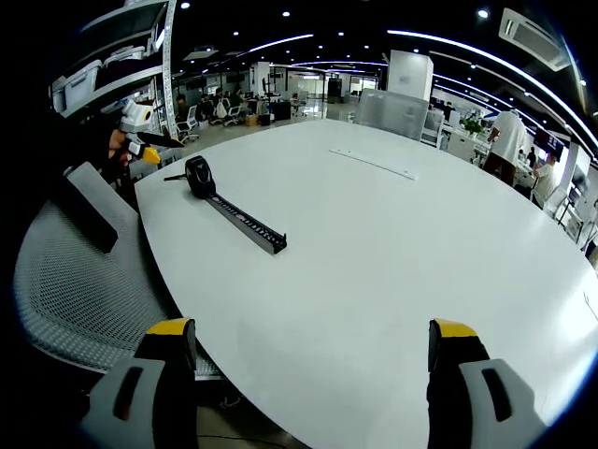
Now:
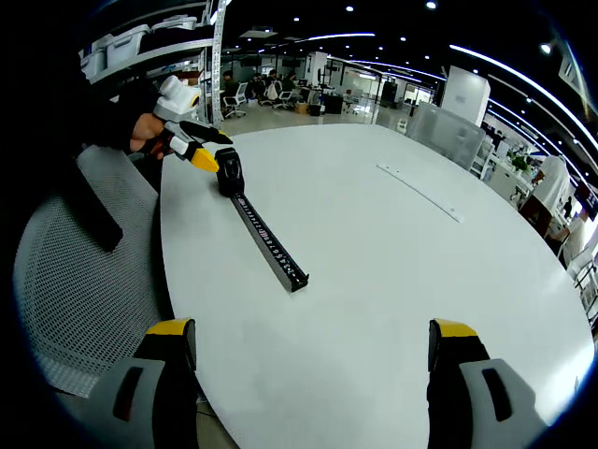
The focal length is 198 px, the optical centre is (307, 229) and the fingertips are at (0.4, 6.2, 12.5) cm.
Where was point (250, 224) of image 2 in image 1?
[228, 213]
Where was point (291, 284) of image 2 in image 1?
[273, 247]
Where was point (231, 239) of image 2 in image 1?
[213, 229]
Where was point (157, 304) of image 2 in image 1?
[156, 295]
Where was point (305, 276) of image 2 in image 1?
[282, 237]
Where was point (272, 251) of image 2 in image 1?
[251, 227]
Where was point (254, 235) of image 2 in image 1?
[233, 220]
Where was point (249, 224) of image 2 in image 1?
[226, 214]
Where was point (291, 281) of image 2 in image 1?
[273, 244]
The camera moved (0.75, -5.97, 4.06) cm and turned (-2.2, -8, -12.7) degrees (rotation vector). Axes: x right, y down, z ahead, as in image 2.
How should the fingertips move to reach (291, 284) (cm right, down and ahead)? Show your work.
Same point in image 1: (273, 247)
Lens distortion: small
Corrected for the turn = (273, 247) rotated by (2.2, 8, 12.7) degrees = (299, 234)
Disparity in y = 234 - 284 = -50 px
Pixels from centre = 234 - 229 = 5 px
Depth = (focal length * move down - pixels from centre * move ahead) / disparity = (198 * (-5.97) - 5 * 4.06) / (-50) = (-1182.06 - 20.3) / (-50) = -1202.36 / (-50) = 24.0 cm
Right of the camera ~ -1.9 cm
Down from the camera ~ 6.9 cm
Offset = (right, down, depth) - fingertips = (-1.9, 6.9, 24.0) - (0.4, 6.2, 12.5) = (-2.3, 0.7, 11.5) cm
Is that point where the fingertips would close? no
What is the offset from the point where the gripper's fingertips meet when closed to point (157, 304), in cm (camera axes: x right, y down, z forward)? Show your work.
Same point in image 1: (156, 295)
Lens distortion: too large to triangulate
Estimated depth ~ 20.8 cm
Right of the camera ~ -21.3 cm
Down from the camera ~ 10.7 cm
Offset = (right, down, depth) - fingertips = (-21.3, 10.7, 20.8) - (0.4, 6.2, 12.5) = (-21.7, 4.5, 8.3) cm
Is that point where the fingertips would close? no
